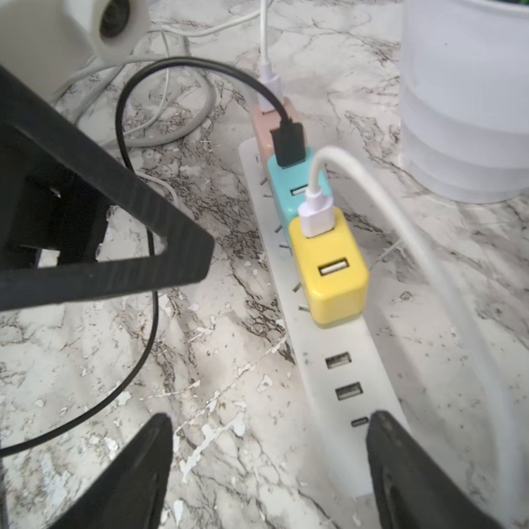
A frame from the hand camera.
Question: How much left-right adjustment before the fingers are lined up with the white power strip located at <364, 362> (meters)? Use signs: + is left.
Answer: -0.050

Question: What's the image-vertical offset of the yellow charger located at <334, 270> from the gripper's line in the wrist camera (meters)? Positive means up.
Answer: +0.029

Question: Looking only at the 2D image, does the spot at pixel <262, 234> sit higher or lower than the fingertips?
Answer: higher

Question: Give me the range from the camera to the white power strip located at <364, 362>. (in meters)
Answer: 0.147

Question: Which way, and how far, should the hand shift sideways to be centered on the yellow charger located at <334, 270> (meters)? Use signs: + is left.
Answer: -0.029

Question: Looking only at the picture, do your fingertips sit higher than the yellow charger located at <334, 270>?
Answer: no

